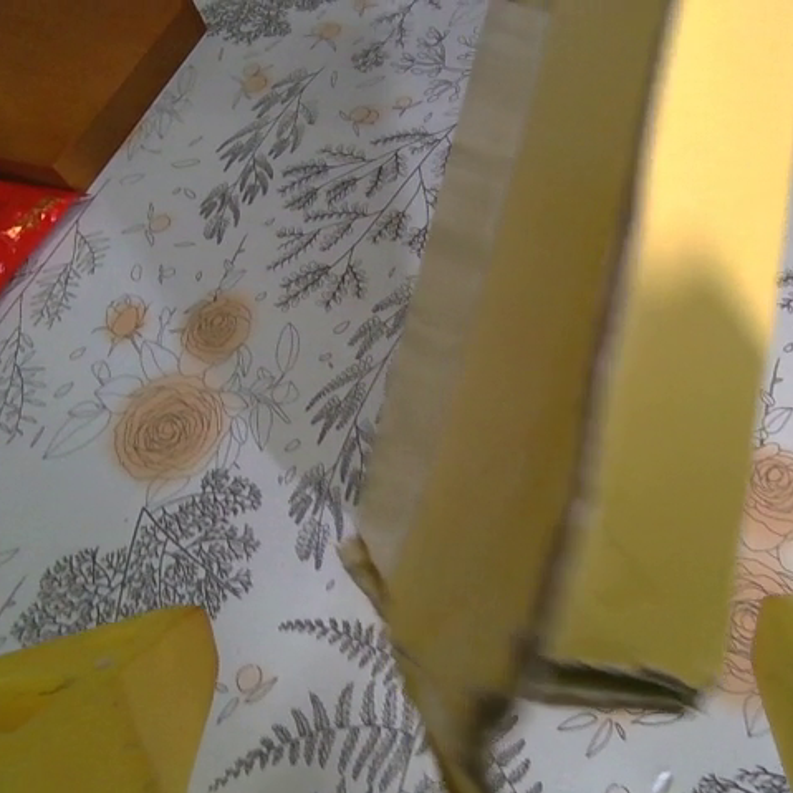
In image space from the wrist cam, does the gripper go up or down toward the box at 47,83? Reply in plain English.
=> The answer is up.
In image space from the wrist cam, does the gripper go up or down toward the small red packet? Reply in plain English.
=> The answer is up.
distance gripper fingertips→the sheet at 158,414? Reply in plain English.
=> 6.9 in.
Does the end effector have to travel left to line up with the box at 47,83? Write 1 for yes and 0 for no.
=> 1
Along the approach vector, what's the offset from the TCP to the box at 47,83? Reply in plain English.
=> 10.1 in or so.
How far is it, along the gripper's heading, from the fingertips to the small red packet? Reply in plain English.
=> Estimated 7.8 in.
